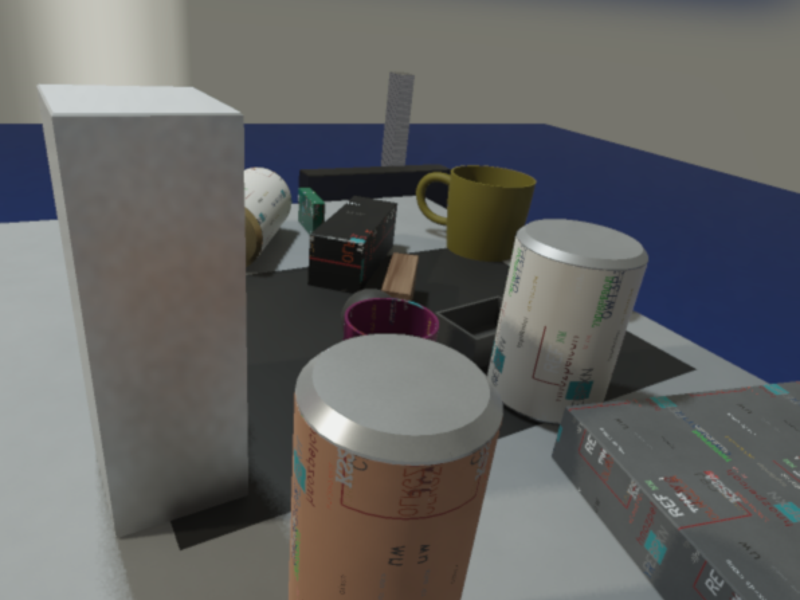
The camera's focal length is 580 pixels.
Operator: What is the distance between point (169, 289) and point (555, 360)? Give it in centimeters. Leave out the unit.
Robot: 21.9
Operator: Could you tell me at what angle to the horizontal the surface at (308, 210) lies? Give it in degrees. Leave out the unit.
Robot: 90
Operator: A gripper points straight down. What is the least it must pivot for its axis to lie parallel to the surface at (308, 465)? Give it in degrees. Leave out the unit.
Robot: 0
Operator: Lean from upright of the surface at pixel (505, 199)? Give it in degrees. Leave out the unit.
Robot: 1
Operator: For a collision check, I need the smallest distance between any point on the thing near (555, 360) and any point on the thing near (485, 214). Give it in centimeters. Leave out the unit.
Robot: 18.9
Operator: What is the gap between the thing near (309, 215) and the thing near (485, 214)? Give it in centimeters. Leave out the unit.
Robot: 10.7
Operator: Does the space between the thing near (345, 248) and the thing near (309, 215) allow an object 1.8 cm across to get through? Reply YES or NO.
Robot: YES
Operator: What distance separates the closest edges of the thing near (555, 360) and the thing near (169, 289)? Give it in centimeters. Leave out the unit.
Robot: 16.7
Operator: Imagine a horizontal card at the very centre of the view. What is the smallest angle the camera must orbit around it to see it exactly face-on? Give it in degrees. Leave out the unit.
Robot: 64
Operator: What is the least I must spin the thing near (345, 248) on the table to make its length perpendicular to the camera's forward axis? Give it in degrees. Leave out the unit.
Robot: 77
